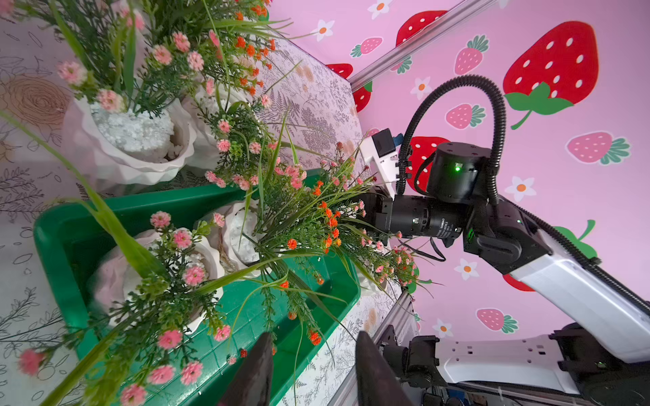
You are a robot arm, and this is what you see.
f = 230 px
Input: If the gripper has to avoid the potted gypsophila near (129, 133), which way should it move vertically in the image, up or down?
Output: Down
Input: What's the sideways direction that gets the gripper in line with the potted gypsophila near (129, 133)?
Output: Left
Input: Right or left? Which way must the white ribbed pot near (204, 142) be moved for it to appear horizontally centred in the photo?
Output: Right
